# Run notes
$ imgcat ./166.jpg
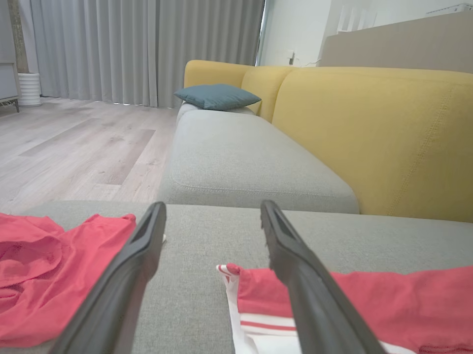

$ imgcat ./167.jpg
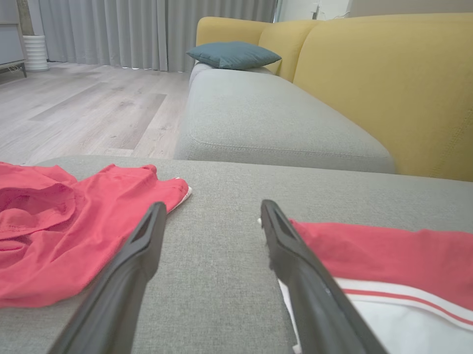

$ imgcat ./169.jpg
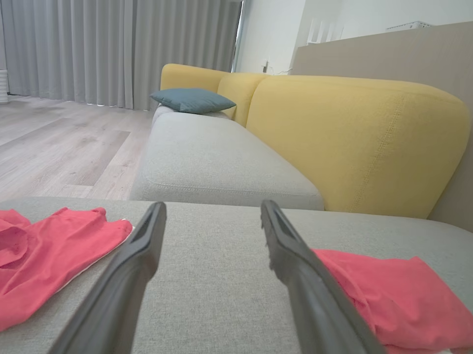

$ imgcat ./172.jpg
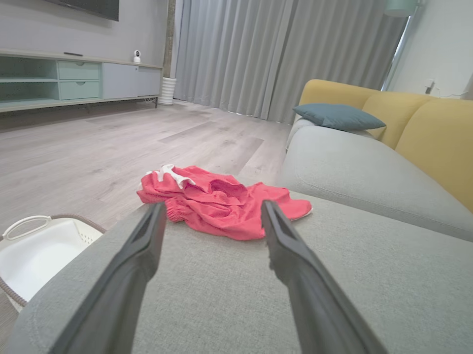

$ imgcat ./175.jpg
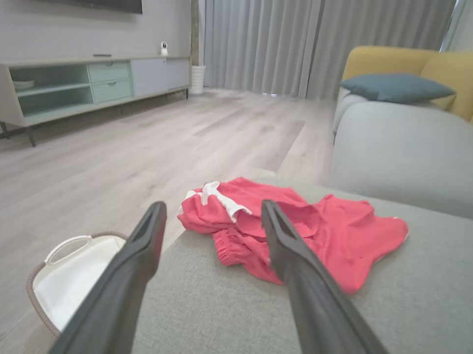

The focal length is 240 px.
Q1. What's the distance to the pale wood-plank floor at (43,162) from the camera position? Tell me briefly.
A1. Somewhere near 1.25 m.

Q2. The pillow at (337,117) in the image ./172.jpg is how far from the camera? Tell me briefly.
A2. 1.72 m from the camera.

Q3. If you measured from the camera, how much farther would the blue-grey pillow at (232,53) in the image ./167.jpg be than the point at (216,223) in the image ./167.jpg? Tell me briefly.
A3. Something like 1.29 m.

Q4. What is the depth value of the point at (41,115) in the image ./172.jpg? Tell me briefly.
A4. Looks like 1.86 m.

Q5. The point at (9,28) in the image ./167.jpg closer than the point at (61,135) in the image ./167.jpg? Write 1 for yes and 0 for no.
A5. 0

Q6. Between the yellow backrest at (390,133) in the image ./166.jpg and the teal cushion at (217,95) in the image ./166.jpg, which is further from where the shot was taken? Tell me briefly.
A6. My answer is the teal cushion.

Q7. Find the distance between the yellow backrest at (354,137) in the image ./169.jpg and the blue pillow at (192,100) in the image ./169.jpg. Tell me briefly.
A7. It's about 1.20 m.

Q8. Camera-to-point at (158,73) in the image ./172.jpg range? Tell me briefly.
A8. 2.89 m or so.

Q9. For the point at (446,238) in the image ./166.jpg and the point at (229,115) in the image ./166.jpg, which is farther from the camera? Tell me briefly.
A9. The point at (229,115) in the image ./166.jpg is deeper.

